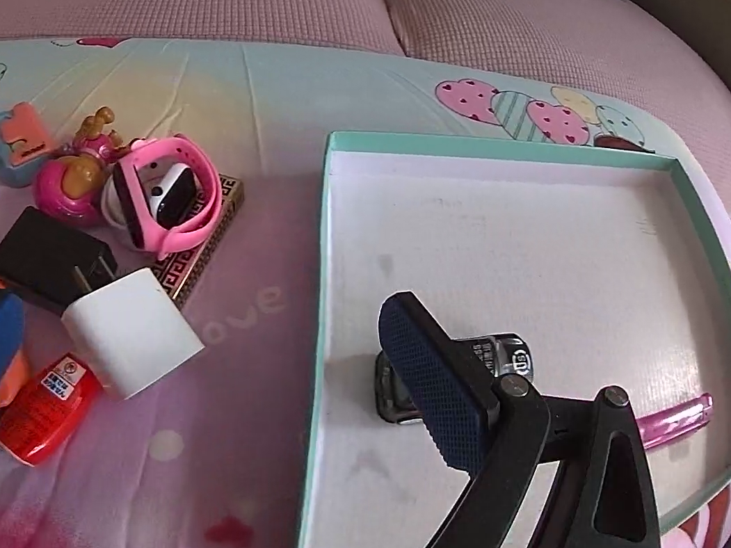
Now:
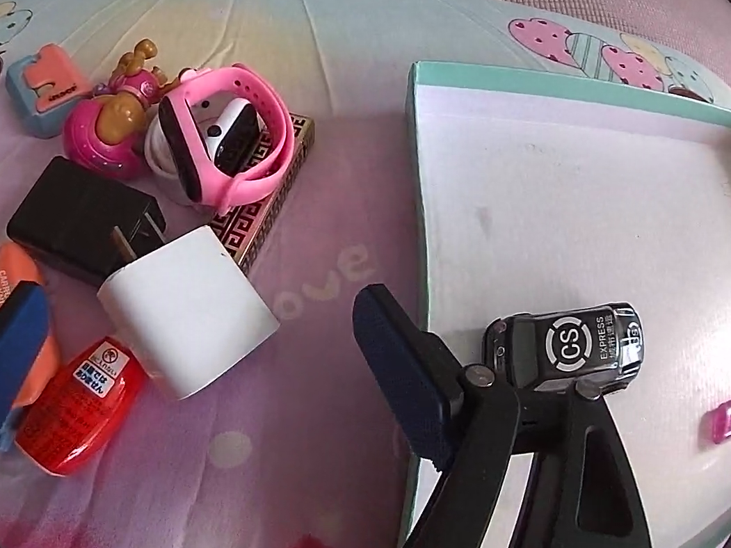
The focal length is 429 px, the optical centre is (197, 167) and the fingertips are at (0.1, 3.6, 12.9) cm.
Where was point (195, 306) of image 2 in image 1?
[137, 331]
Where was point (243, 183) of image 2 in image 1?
[177, 234]
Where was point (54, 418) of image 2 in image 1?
[25, 416]
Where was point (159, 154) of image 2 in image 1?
[113, 208]
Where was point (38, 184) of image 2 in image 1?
[13, 229]
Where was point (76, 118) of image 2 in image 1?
[45, 175]
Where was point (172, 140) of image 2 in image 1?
[122, 198]
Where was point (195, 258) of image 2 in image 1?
[137, 293]
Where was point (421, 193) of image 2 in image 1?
[322, 247]
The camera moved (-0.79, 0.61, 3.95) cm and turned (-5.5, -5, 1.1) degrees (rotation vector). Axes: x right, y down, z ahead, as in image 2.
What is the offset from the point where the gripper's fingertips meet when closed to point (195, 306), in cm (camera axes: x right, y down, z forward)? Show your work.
In image 1: (137, 331)
Lens distortion: too large to triangulate
Depth ≈ 11.9 cm
Right of the camera ≈ -0.1 cm
Down from the camera ≈ 4.0 cm
Offset = (right, down, depth) - fingertips = (-0.1, 4.0, 11.9) - (0.1, 3.6, 12.9) = (-0.2, 0.4, -1.0) cm
Between the fingers? yes
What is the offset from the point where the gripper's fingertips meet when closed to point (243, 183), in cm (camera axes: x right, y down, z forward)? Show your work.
In image 1: (177, 234)
Lens distortion: small
Without the rotation = (177, 234) rotated by (5.5, 5, -1.1) degrees = (215, 192)
Disparity in x = 215 - 243 = -28 px
Pixels from centre = 215 - 197 = 18 px
Depth = (focal length * move right - pixels from centre * move ahead) / disparity = (429 * (-0.79) - 18 * 3.95) / (-28) = (-338.91 - 71.1) / (-28) = -410.01 / (-28) = 14.6 cm
Right of the camera = (x - centre x) * depth / focal length = (243 - 197) * 14.6 / 429 = 1.6 cm
Down from the camera = (y - centre y) * depth / focal length = (183 - 167) * 14.6 / 429 = 0.5 cm
Offset = (right, down, depth) - fingertips = (1.6, 0.5, 14.6) - (0.1, 3.6, 12.9) = (1.5, -3.1, 1.7) cm
Between the fingers? no
